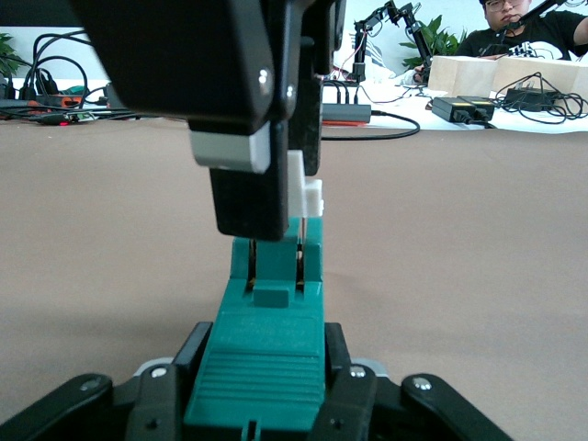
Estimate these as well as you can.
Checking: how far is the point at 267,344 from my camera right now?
12.9cm

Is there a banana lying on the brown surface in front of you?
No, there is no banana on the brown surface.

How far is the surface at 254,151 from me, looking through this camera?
9.5cm

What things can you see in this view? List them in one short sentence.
I can see a teal plastic part, black gripper parts, a brown surface, black cables, a robot arm, green plants, pale blocks and a person wearing glasses.

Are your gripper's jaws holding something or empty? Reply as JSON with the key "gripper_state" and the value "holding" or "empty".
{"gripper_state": "holding"}

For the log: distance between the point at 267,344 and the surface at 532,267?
19.2cm

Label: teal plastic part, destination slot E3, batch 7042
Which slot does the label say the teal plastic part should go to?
The label says it should go to slot E3.

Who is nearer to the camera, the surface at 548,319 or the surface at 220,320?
the surface at 220,320

